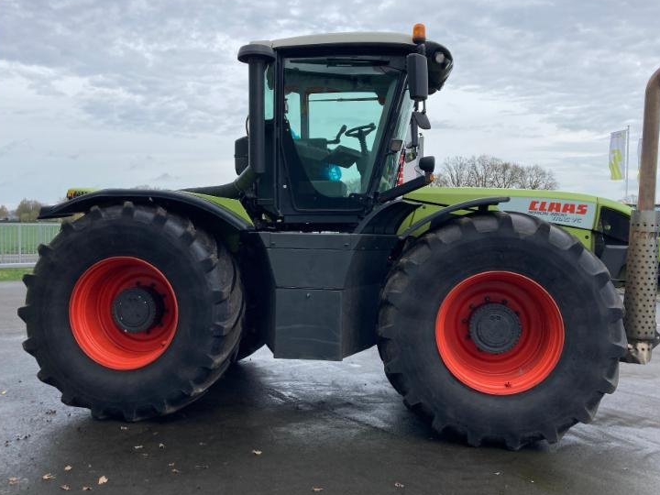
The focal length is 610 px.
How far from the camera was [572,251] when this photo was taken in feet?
12.3

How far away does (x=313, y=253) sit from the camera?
4.11m

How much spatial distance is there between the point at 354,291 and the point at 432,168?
1.02 m

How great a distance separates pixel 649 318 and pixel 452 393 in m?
1.41

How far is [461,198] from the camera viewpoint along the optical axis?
4.48 m

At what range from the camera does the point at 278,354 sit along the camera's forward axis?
4099mm

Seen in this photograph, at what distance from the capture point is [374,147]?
14.7 feet

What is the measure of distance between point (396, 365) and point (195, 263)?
4.77ft

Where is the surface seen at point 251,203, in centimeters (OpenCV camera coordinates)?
(-59, -34, 465)

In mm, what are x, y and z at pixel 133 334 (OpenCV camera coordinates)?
(-1400, 616, 4366)

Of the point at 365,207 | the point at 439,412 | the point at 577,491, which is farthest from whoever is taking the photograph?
the point at 365,207

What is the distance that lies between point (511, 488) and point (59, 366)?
2988 millimetres

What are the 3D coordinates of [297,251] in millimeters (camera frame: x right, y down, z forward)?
(-219, 28, 4132)

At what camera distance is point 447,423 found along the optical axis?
3758 millimetres

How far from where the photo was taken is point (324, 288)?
13.4 ft

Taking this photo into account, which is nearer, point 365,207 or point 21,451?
point 21,451

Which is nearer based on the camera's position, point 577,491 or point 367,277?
point 577,491

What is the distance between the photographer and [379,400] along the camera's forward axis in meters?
4.85

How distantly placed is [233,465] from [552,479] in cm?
176

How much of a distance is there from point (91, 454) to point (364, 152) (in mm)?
2678

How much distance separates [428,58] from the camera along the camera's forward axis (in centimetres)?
443

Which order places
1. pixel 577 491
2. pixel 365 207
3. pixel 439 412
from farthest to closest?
pixel 365 207
pixel 439 412
pixel 577 491

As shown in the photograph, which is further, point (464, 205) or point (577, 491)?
point (464, 205)
